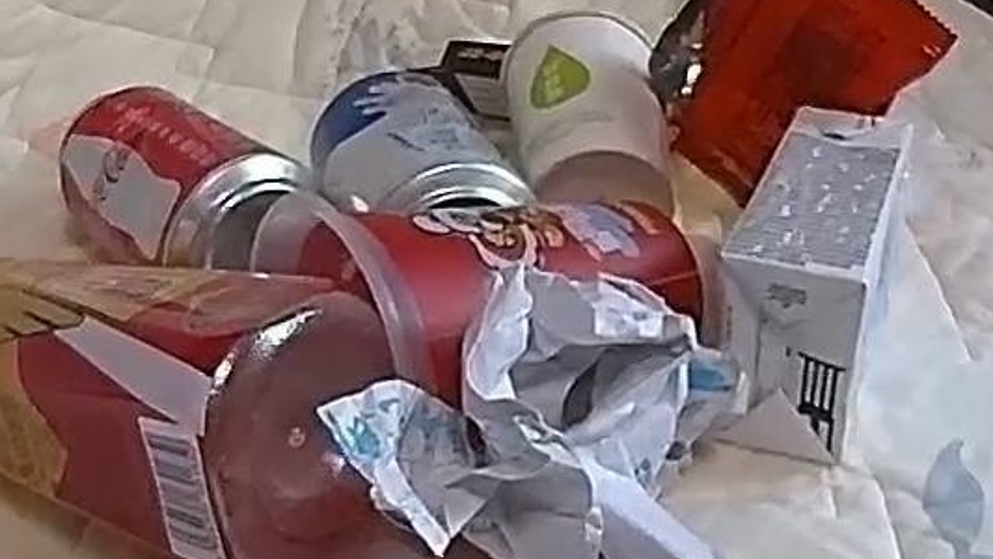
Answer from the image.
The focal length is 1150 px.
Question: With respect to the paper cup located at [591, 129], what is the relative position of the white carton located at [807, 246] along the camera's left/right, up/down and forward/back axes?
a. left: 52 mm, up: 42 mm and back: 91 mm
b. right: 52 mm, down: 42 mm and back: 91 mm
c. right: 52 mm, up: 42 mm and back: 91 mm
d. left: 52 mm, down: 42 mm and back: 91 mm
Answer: b. right: 52 mm, down: 42 mm and back: 91 mm

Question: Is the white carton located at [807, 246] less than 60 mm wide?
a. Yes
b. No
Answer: a. Yes

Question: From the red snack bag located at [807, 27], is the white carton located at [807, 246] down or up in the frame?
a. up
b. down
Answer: b. down

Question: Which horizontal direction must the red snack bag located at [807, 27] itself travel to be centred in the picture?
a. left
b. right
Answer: a. left

